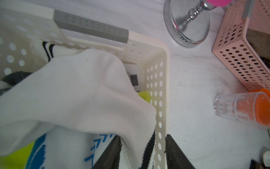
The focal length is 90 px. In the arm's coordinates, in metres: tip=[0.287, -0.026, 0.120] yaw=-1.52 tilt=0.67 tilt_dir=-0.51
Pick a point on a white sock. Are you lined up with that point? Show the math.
White sock: at (80, 90)
Spot straight below the gripper: (120, 116)
Offset right in the image ≈ -0.057 m
Offset up in the image ≈ 0.045 m
Image right, in the arm's axes = (cos(yaw), sin(yaw)) = (cos(-1.52), sin(-1.52)) = (0.051, -0.999)
Image up, in the arm's axes = (-sin(yaw), cos(yaw)) = (0.999, 0.051)
Move = offset right × image right + offset up × image up = -0.057 × (0.051, -0.999) + 0.045 × (0.999, 0.051) = (0.042, 0.059) m
Goal = tip + move = (0.287, -0.026) + (0.042, 0.059) = (0.329, 0.033) m
Distance to move = √(0.042² + 0.059²) = 0.072 m
Lined up (within 0.02 m)? 0.072 ≥ 0.02, so no
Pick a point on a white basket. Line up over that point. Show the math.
White basket: at (165, 58)
Spot straight below the gripper: (120, 116)
Offset right in the image ≈ 0.052 m
Offset up in the image ≈ 0.090 m
Image right, in the arm's axes = (cos(yaw), sin(yaw)) = (cos(-1.52), sin(-1.52)) = (0.051, -0.999)
Image up, in the arm's axes = (-sin(yaw), cos(yaw)) = (0.999, 0.051)
Move = offset right × image right + offset up × image up = 0.052 × (0.051, -0.999) + 0.090 × (0.999, 0.051) = (0.093, -0.047) m
Goal = tip + move = (0.287, -0.026) + (0.093, -0.047) = (0.380, -0.073) m
Distance to move = √(0.093² + (-0.047)²) = 0.104 m
Lined up already (within 0.02 m)? 0.104 ≥ 0.02, so no
